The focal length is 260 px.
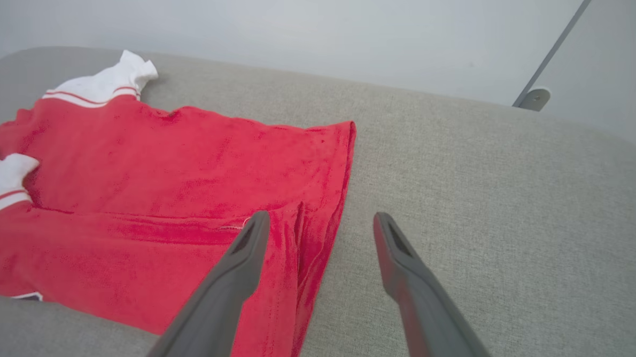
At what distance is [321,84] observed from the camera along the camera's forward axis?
13.97 inches

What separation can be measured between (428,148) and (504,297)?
5.90 inches

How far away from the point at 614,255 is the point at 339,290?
0.235 metres

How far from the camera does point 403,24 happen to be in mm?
427

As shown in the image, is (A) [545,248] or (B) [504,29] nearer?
(A) [545,248]

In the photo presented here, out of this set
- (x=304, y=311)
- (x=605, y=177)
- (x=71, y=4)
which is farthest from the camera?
(x=71, y=4)

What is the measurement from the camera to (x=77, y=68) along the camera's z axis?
16.06 inches

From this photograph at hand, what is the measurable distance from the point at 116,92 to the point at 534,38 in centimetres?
58.4

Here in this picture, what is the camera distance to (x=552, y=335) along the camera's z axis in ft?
0.573

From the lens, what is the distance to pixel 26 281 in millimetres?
197

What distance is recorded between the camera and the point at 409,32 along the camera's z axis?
435 millimetres

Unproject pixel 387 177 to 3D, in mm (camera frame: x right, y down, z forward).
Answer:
(66, -1, 250)

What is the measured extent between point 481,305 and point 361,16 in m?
0.437

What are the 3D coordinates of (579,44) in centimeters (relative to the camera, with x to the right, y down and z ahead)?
(42.2, -21.8, 41.5)

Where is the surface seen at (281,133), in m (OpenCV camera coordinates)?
(-0.039, -0.047, 0.281)

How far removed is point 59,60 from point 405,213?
0.601 metres

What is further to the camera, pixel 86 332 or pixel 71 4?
pixel 71 4

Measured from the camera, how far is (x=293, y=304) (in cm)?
17.6

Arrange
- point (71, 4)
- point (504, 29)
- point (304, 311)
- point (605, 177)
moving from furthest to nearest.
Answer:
point (71, 4)
point (504, 29)
point (605, 177)
point (304, 311)

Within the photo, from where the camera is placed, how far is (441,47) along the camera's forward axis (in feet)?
1.429

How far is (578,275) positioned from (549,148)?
0.461 ft

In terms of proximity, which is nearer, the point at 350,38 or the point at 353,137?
the point at 353,137

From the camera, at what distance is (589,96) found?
1.551 feet
